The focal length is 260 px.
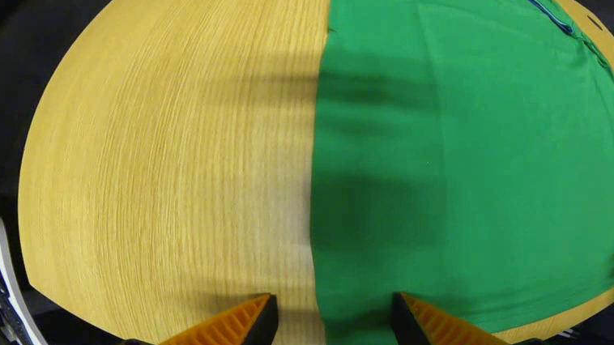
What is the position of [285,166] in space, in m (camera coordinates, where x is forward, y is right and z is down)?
(0.151, -0.013, -0.004)

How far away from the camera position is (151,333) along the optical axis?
0.458 feet

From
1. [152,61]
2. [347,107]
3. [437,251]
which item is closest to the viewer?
[437,251]

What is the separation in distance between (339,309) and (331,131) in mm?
120

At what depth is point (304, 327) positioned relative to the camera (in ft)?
0.439

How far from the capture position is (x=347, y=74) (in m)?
0.156

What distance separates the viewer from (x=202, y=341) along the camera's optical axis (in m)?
0.083

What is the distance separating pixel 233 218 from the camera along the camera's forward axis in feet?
0.487

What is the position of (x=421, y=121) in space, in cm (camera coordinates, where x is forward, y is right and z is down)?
(14.6, 6.9, -3.7)

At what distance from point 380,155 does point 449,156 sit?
45 millimetres

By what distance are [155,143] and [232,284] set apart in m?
0.120

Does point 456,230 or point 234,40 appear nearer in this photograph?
point 456,230

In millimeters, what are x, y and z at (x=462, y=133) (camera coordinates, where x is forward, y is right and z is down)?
(143, 97, -31)

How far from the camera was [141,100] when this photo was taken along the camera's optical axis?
0.169 metres

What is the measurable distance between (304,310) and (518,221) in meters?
0.157

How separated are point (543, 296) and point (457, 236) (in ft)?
0.365

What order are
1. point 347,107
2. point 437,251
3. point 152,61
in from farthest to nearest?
point 152,61, point 347,107, point 437,251

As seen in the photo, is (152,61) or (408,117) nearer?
(408,117)

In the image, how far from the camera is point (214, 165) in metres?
0.155

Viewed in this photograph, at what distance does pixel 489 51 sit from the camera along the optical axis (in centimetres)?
15.0

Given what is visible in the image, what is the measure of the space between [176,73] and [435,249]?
229mm

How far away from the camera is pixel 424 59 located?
15.4cm
